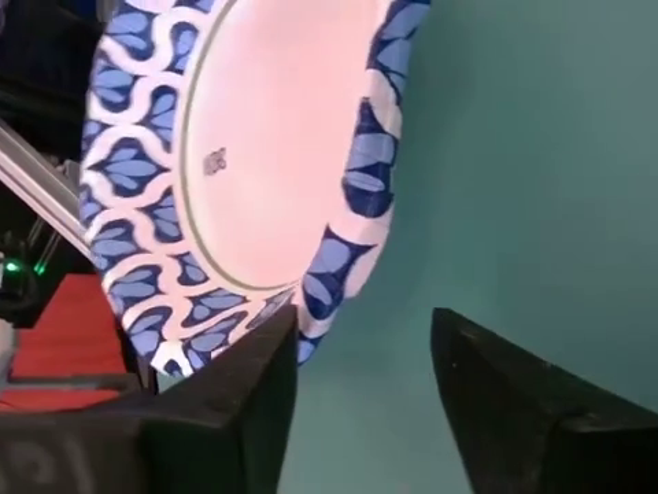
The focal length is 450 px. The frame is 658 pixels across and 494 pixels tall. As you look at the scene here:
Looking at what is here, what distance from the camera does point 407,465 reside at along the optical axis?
0.404 feet

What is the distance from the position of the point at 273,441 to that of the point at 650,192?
0.296ft

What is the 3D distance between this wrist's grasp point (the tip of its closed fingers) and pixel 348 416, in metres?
0.05

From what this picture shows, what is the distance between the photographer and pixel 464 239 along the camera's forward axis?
12.1 cm

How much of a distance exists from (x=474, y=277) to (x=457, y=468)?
4.9 centimetres

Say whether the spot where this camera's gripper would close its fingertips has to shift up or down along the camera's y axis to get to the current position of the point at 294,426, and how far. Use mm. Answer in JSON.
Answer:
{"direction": "down", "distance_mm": 46}

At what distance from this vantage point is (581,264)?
9.9cm

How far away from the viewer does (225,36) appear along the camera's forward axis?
0.639 ft

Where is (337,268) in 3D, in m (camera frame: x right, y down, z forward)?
(0.002, 0.005, 0.100)

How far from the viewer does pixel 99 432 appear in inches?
1.36

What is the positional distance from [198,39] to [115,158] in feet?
0.21

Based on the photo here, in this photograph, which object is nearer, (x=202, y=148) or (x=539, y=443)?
(x=539, y=443)

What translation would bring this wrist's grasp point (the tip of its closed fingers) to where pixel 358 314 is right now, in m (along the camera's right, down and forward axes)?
(0.000, 0.003, 0.037)

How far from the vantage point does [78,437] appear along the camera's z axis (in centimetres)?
3.4

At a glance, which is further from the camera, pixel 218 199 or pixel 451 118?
pixel 218 199

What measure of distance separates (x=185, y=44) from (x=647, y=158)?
184 millimetres

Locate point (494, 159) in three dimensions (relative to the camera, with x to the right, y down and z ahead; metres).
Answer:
(0.044, -0.023, 0.118)

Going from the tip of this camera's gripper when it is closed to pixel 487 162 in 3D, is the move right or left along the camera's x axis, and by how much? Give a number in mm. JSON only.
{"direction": "right", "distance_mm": 33}

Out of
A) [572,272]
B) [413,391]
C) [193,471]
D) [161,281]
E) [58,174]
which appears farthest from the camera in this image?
[58,174]

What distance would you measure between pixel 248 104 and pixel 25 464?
180 millimetres

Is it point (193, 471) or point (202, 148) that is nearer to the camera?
point (193, 471)

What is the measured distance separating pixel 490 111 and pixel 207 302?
0.403 feet

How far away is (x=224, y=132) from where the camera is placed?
0.20m

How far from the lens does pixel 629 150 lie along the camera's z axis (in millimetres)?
95

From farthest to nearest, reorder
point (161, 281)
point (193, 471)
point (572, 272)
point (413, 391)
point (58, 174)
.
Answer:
1. point (58, 174)
2. point (161, 281)
3. point (413, 391)
4. point (572, 272)
5. point (193, 471)

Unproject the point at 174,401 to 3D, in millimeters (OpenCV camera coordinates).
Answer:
(-21, 21, 61)

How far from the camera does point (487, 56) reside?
4.89 inches
